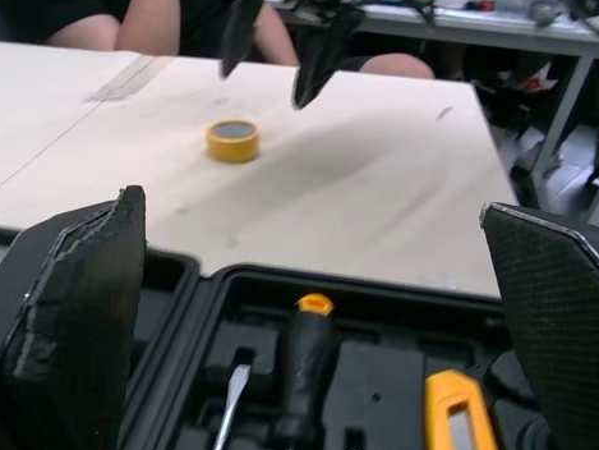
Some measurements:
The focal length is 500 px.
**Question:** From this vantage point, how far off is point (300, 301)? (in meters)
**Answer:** Approximately 0.251 m

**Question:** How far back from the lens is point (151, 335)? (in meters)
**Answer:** Approximately 0.227 m

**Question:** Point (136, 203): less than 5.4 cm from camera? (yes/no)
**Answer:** No

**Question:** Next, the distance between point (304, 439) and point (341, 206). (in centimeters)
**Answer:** Approximately 22.1 cm

